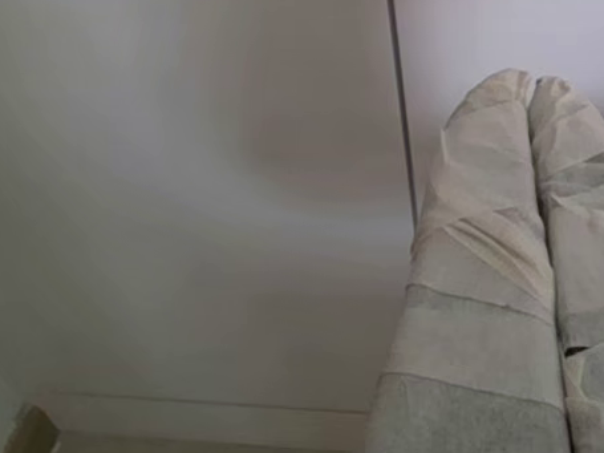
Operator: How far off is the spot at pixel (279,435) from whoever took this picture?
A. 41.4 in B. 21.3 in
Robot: A. 41.4 in
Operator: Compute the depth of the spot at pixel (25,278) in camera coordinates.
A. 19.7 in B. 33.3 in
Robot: B. 33.3 in
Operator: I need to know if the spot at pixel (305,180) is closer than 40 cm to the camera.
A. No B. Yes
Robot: A. No
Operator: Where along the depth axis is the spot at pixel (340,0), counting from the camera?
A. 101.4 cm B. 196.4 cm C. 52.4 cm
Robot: C. 52.4 cm
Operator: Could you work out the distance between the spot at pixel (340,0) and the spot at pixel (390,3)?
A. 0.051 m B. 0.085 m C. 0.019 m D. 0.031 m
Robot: D. 0.031 m
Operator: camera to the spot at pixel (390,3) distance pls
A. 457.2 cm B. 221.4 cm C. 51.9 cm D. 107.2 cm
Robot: C. 51.9 cm
